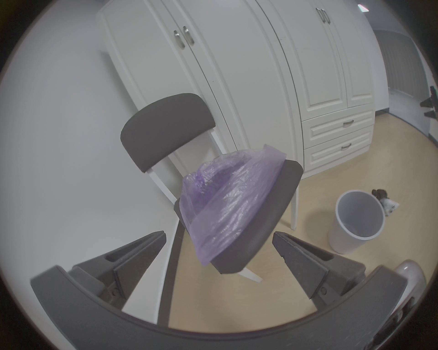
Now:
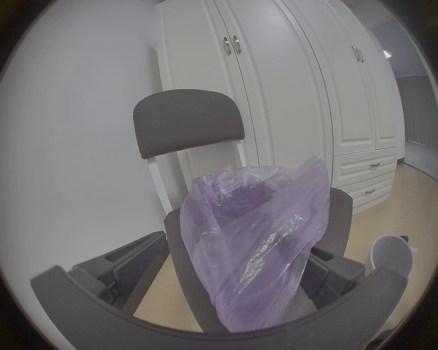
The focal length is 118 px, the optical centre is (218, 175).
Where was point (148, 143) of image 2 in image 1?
[142, 159]
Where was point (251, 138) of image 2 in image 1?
[222, 123]
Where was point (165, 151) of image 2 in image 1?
[157, 160]
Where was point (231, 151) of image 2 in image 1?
[208, 139]
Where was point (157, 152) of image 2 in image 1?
[152, 164]
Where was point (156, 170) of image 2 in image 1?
[155, 175]
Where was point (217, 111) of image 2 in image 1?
[186, 112]
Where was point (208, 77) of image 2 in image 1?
[169, 76]
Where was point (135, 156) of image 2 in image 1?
[130, 164]
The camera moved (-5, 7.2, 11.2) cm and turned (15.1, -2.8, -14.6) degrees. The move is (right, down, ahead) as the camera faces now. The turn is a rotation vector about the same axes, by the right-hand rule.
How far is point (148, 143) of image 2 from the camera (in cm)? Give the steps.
In image 1: (142, 159)
Lens distortion: too large to triangulate
Depth ≈ 28.2 cm
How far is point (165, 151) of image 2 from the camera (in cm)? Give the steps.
In image 1: (157, 160)
Lens distortion: too large to triangulate
Depth ≈ 31.3 cm
